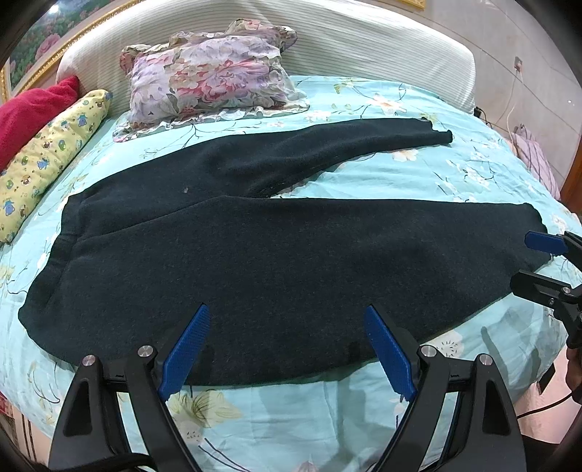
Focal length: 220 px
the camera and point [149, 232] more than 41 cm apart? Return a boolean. false
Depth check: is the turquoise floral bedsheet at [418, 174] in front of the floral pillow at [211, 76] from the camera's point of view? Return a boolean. true
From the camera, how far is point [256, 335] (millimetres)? approx. 141 mm
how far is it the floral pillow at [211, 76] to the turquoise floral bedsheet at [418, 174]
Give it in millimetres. approx. 433 mm
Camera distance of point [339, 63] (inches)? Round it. approx. 17 in
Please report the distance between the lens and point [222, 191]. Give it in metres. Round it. approx. 0.23 m
